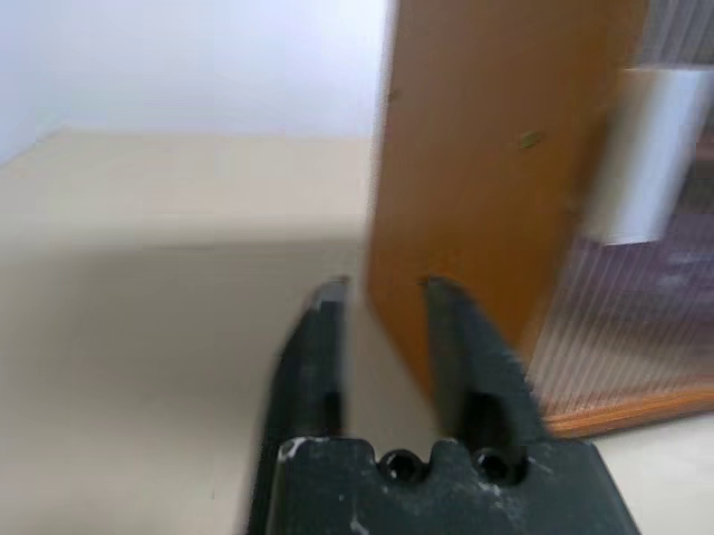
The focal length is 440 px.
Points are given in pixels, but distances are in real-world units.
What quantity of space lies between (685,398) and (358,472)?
0.253 m

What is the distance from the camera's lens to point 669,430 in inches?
8.53

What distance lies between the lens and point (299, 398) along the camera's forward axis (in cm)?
7.1

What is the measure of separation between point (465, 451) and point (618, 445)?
19.2 cm

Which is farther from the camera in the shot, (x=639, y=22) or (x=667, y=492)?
(x=667, y=492)

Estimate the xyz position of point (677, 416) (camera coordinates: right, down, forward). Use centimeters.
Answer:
(17.1, 7.9, 22.8)

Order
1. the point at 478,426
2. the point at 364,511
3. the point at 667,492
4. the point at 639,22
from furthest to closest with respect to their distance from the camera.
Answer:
the point at 667,492
the point at 639,22
the point at 478,426
the point at 364,511

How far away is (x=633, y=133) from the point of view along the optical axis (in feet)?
0.438

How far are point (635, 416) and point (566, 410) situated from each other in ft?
0.130

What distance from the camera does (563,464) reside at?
0.200ft

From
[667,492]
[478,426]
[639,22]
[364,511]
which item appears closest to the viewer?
[364,511]

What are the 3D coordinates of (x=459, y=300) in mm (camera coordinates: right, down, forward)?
(23, 7, 97)

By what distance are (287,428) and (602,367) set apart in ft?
0.629

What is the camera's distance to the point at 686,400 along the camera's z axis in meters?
0.232

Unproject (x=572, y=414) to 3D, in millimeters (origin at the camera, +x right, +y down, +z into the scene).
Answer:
(108, 73, 216)

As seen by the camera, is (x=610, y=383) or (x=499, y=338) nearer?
(x=499, y=338)

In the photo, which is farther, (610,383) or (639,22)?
(610,383)

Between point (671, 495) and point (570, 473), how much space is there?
177 mm

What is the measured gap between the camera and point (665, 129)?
13.3cm

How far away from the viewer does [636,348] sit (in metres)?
0.209

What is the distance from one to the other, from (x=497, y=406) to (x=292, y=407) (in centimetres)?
3.3

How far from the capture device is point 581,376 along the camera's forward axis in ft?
0.673

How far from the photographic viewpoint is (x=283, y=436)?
2.66 inches
